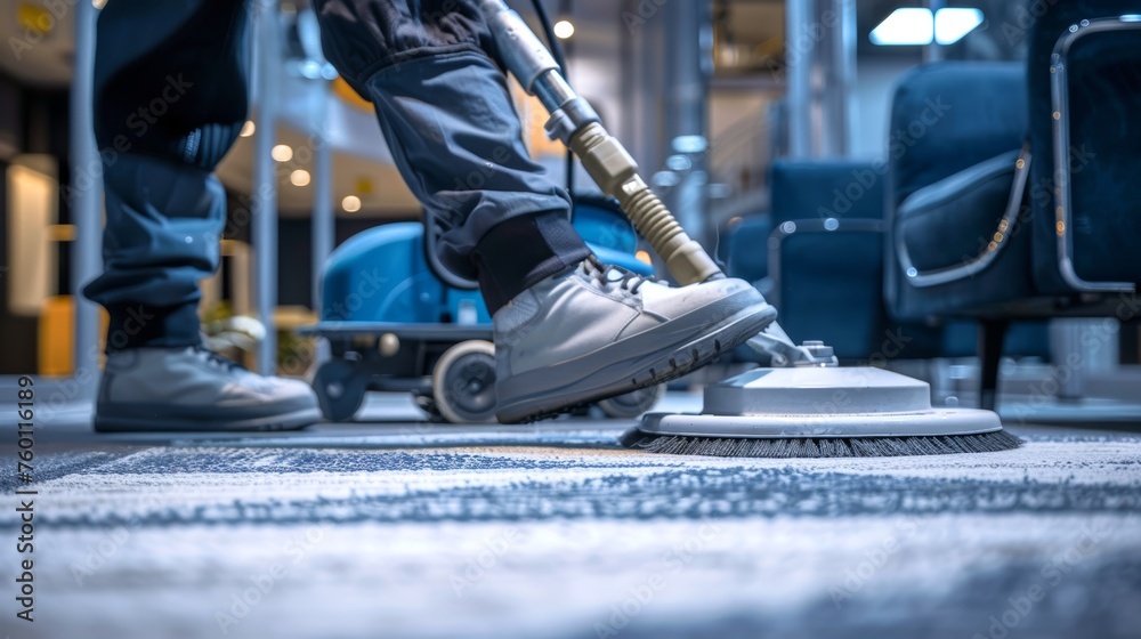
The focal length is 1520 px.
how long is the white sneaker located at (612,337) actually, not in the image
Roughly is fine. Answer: About 0.3 m.
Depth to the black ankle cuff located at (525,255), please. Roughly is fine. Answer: About 1.5 m.
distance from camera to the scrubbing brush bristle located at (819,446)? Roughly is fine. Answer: About 1.4 m.
